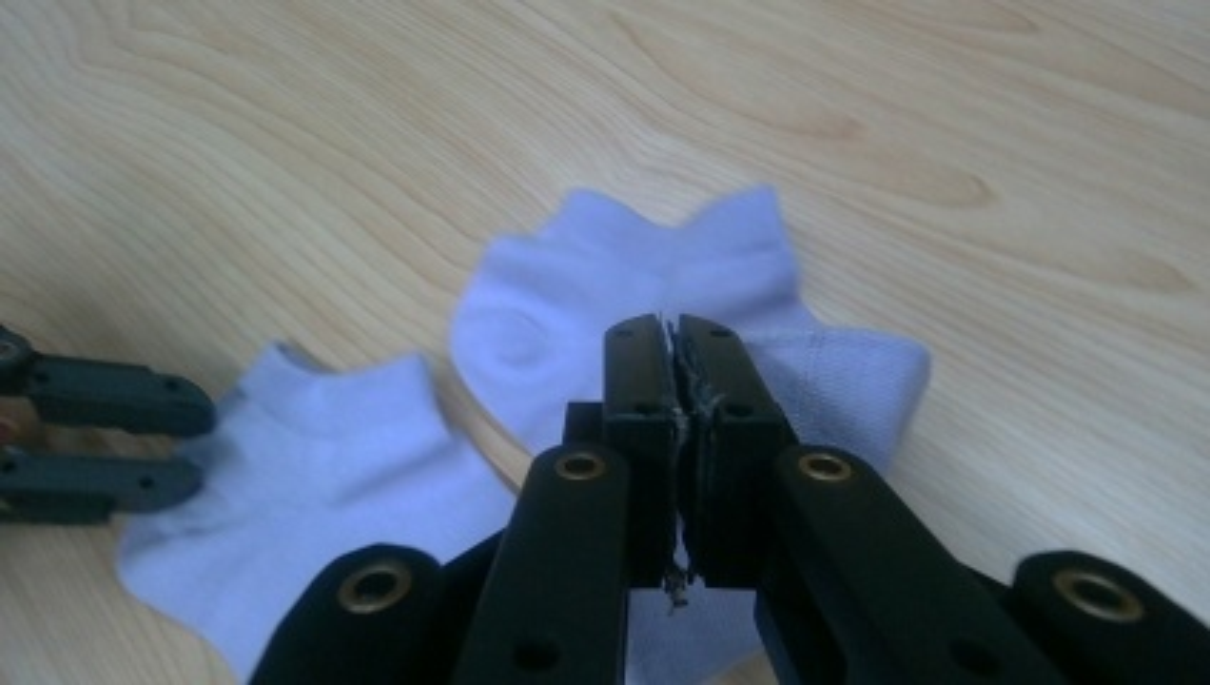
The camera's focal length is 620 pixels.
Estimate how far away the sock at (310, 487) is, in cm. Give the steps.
True span ≈ 9.3 cm
Endpoints: (142, 601), (436, 403)
Span in pixels = sqrt((436 - 142)^2 + (601 - 403)^2) = 354 px
Distance = focal length * true span / span in pixels = 620 * 9.3 / 354 = 16.3 cm
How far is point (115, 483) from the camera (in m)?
0.15
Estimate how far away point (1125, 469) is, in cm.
14.2
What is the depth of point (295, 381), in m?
0.17
